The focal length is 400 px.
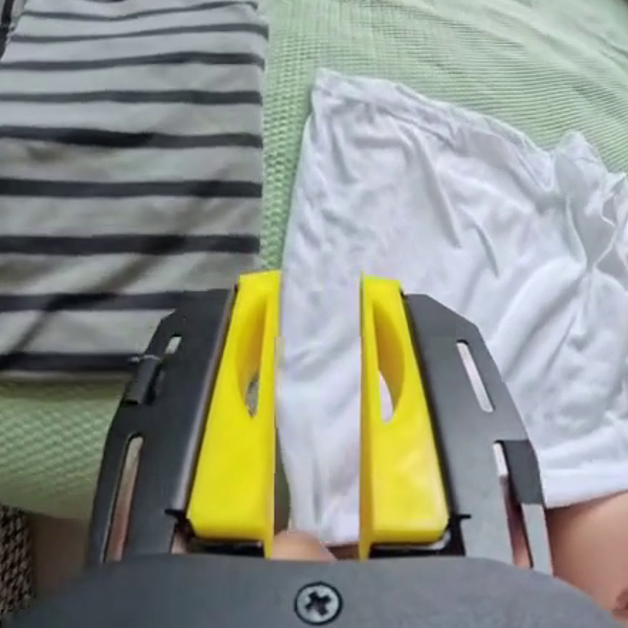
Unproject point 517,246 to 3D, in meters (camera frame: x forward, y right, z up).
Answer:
(0.336, 0.188, 0.061)

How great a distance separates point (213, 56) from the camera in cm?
25.3

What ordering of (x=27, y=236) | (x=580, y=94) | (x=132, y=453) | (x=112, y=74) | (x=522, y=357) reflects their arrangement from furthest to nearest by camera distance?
(x=580, y=94) → (x=522, y=357) → (x=112, y=74) → (x=27, y=236) → (x=132, y=453)

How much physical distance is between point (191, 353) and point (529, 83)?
55.3 cm

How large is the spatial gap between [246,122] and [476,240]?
212mm

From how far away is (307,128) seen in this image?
298mm

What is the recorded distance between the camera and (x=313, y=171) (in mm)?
291

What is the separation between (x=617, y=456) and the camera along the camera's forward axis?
0.29 metres

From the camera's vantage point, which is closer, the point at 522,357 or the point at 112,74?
the point at 112,74

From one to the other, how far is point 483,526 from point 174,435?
61 millimetres

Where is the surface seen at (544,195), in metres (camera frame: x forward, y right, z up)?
(0.365, 0.243, 0.123)

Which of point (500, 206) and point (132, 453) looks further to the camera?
point (500, 206)

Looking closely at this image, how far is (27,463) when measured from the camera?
0.681 ft

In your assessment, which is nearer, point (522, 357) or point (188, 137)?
point (188, 137)

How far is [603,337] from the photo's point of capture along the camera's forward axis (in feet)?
1.08

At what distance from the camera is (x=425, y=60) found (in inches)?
14.57

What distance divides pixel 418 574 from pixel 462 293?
0.28 metres

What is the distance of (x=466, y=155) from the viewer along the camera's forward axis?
34.6 centimetres

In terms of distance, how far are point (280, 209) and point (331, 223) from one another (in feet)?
0.13

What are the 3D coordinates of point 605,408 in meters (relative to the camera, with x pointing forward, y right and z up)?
(0.305, 0.269, -0.090)

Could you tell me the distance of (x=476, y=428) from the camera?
7.7 cm

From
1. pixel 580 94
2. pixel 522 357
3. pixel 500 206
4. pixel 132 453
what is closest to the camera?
pixel 132 453

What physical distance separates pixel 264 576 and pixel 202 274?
0.684 feet
